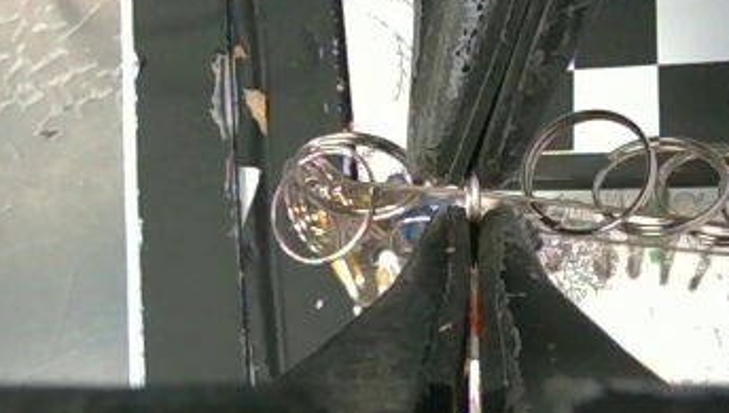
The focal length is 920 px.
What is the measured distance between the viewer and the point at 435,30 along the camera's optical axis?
130mm

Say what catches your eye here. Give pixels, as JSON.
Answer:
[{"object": "keyring", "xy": [475, 200]}]

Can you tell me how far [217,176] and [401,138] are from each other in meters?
0.100

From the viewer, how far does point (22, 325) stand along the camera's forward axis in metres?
0.516

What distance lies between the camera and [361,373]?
0.274 feet

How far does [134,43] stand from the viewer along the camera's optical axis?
0.506m

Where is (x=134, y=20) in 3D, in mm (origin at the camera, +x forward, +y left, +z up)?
(508, 123, 102)

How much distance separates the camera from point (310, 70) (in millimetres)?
460

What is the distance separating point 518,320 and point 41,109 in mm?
480

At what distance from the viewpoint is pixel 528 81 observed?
124mm

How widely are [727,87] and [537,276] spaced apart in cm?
27.8

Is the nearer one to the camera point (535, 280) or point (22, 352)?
point (535, 280)

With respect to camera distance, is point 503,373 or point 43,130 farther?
point 43,130

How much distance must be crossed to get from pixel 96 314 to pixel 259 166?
0.117 meters

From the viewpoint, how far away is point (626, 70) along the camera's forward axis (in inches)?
14.58

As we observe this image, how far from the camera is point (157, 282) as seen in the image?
482 mm

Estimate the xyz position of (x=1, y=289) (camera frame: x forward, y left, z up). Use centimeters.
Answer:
(52.5, 19.2, -4.2)
